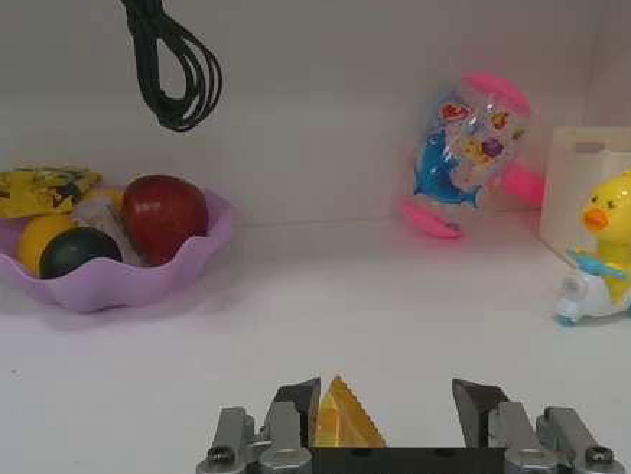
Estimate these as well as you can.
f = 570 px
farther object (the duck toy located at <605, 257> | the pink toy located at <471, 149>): The pink toy.
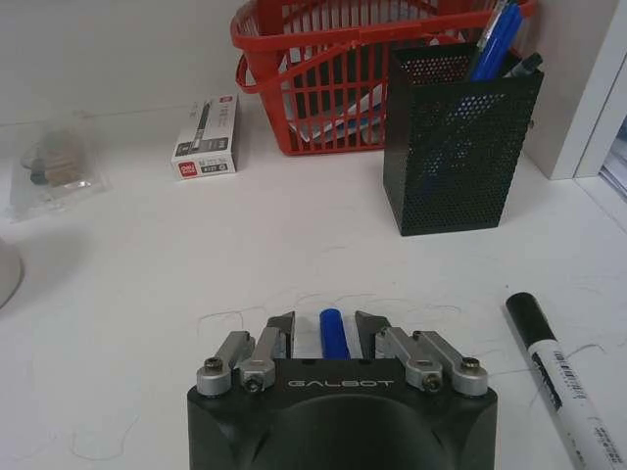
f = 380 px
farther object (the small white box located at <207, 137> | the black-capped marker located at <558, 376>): The small white box.
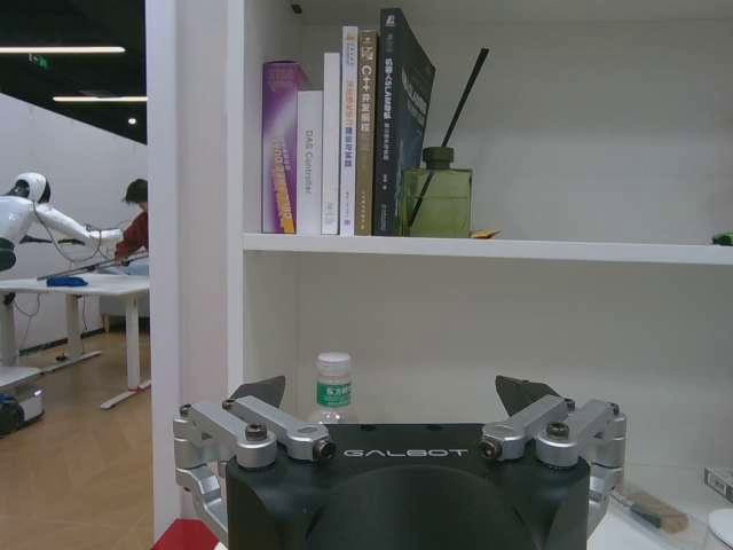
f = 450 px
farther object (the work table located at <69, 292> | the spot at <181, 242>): The work table located at <69, 292>.
